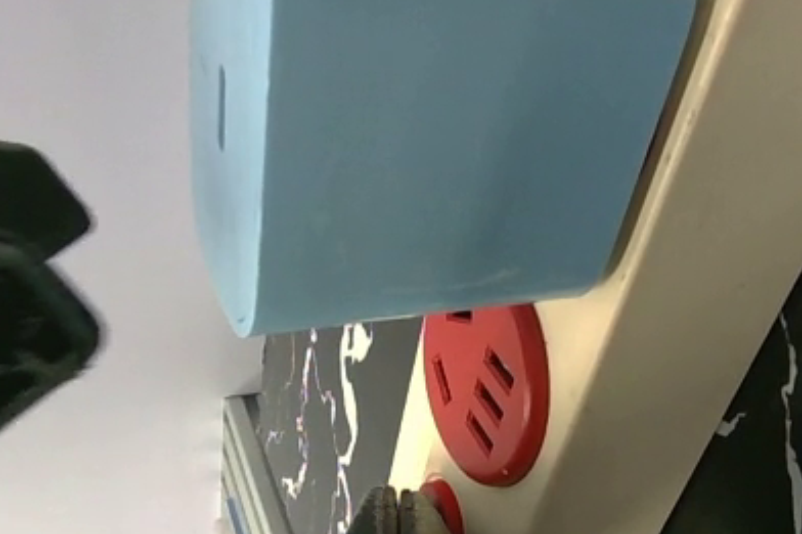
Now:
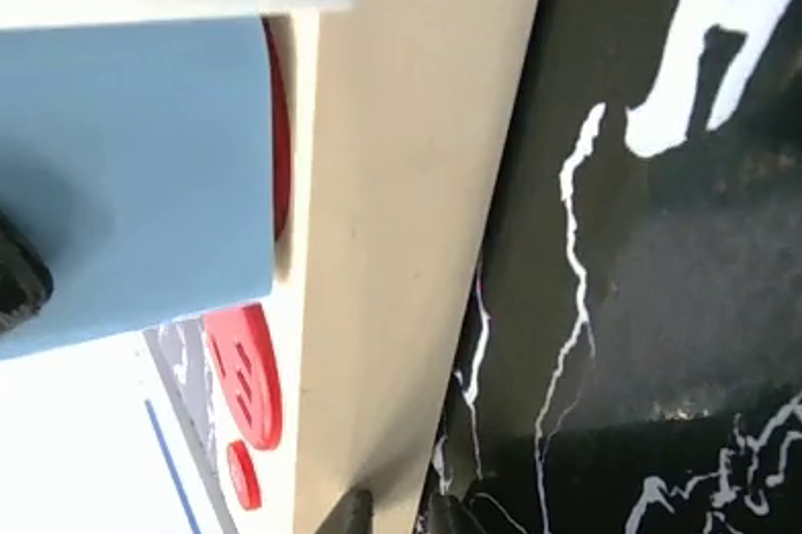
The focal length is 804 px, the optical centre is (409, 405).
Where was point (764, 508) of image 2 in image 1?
moved
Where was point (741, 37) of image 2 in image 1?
out of view
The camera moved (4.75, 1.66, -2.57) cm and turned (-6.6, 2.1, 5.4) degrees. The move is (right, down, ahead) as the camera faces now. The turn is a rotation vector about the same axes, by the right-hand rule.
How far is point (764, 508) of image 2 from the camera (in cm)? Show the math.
Match in image 1: it moved, so can't triangulate
Estimated depth ≈ 8.3 cm
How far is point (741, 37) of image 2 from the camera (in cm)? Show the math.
Match in image 1: out of view, so can't triangulate
Estimated depth ≈ 7.1 cm
